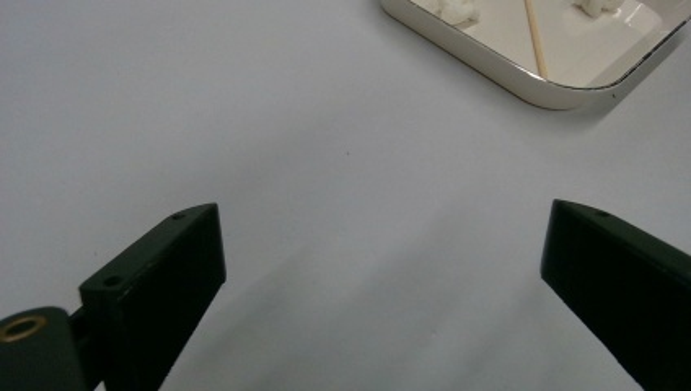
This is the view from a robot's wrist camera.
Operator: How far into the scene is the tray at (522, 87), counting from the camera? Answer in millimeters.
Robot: 167mm
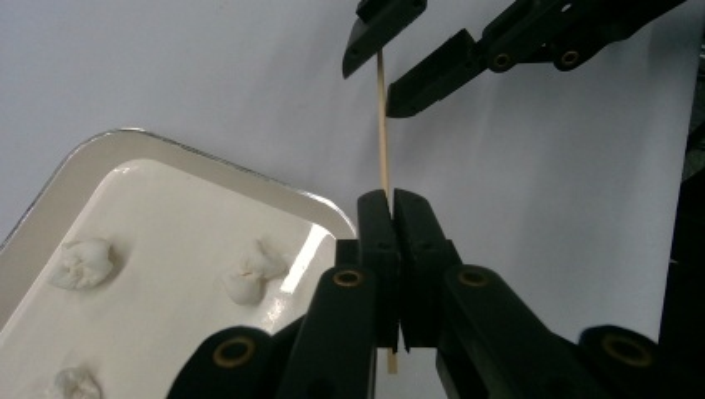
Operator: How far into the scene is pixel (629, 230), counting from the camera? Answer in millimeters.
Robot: 166mm
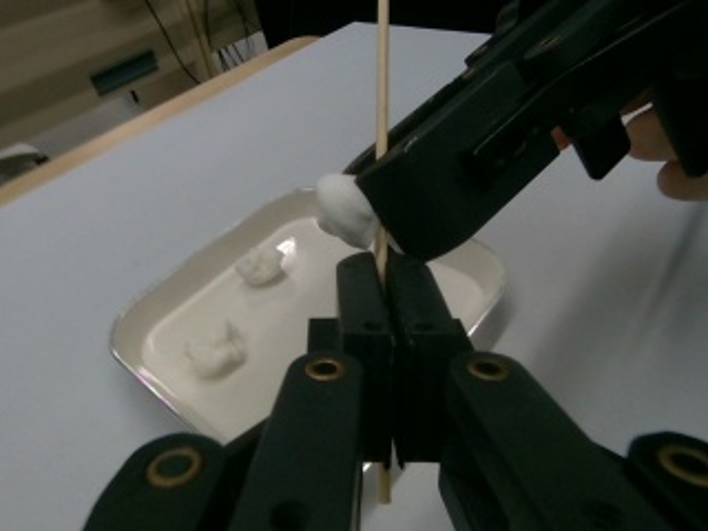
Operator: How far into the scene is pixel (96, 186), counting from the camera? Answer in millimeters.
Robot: 378mm
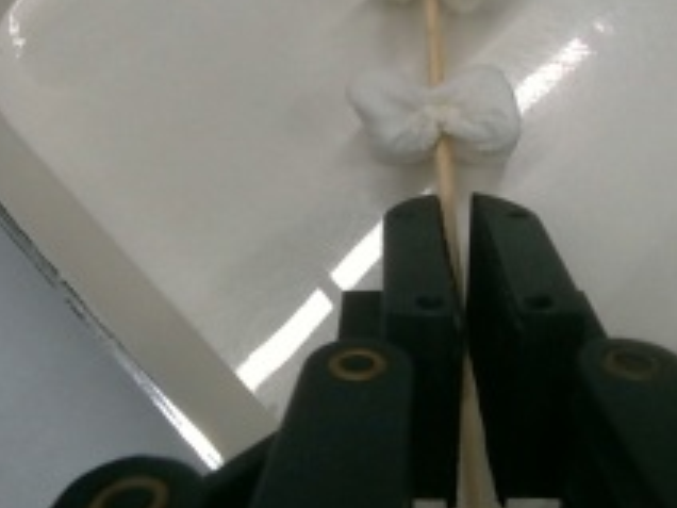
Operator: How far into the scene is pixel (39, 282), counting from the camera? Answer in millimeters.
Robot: 121mm
